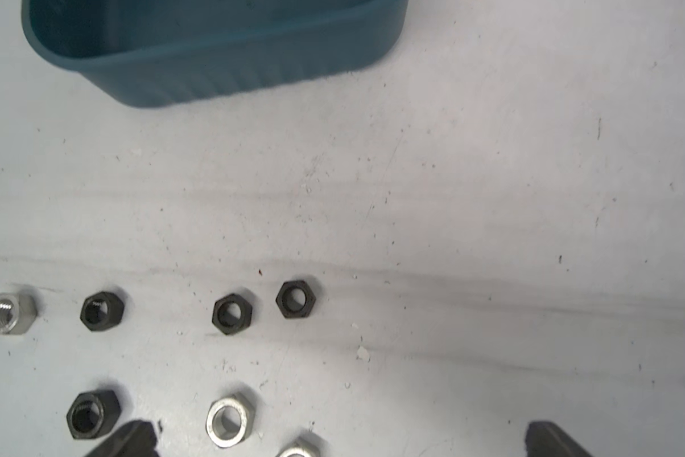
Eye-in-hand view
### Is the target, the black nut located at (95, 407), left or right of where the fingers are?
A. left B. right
A. left

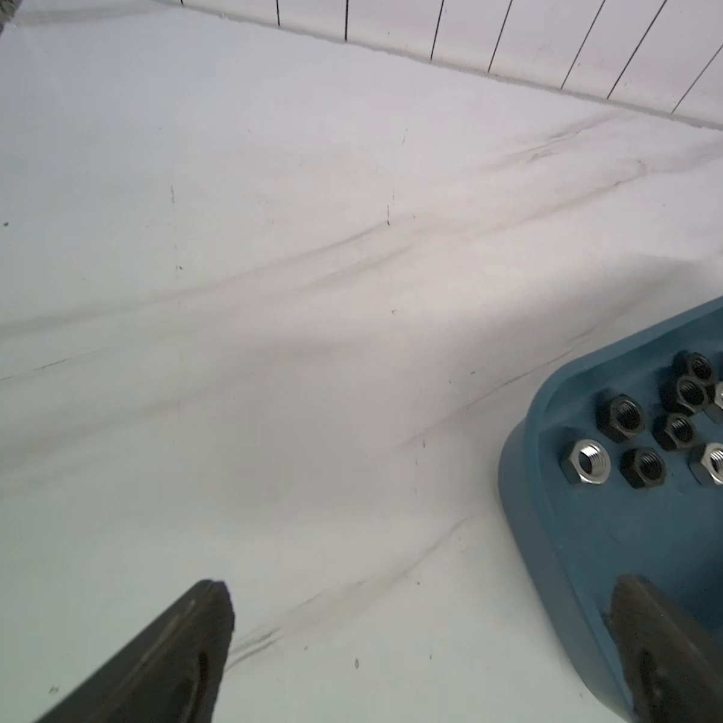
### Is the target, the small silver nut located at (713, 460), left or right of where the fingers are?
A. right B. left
A. right

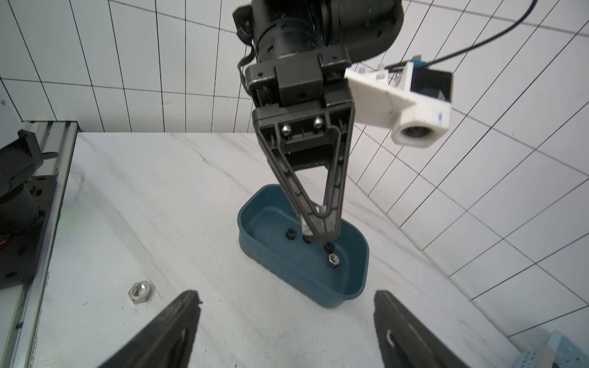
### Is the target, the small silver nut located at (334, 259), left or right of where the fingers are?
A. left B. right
B. right

